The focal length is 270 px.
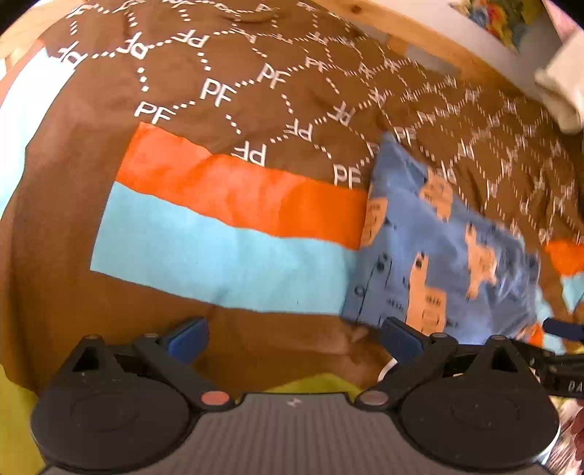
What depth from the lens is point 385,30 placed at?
0.385 metres

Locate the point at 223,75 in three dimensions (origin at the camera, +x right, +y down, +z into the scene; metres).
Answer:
(-0.071, -0.177, 0.221)

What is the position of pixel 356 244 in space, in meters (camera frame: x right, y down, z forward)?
(0.054, -0.008, 0.236)

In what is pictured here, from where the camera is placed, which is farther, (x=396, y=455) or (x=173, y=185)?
(x=173, y=185)

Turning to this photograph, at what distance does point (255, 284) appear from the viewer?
0.615 feet

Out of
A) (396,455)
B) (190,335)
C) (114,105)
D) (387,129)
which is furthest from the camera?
(387,129)

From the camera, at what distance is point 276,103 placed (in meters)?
0.260

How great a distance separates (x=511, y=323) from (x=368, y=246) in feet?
0.562

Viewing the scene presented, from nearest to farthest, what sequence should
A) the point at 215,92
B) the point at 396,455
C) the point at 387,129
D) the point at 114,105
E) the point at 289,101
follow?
the point at 396,455, the point at 114,105, the point at 215,92, the point at 289,101, the point at 387,129

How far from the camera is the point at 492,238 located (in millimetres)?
249

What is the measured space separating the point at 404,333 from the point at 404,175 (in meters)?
0.201

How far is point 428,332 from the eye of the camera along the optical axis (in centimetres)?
18.9

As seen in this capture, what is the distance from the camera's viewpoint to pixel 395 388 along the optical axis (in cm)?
6.4

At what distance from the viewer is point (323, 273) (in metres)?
0.210

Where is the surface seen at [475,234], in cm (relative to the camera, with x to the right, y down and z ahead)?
(19.8, -2.2, 25.1)

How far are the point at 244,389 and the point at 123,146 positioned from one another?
180mm

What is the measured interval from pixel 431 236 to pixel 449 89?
423 mm

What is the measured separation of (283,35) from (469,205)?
13.78 inches

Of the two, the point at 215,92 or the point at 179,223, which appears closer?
the point at 179,223

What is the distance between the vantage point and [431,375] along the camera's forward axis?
0.069m

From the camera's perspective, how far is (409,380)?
6.7 centimetres

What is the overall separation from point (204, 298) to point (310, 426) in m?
0.128
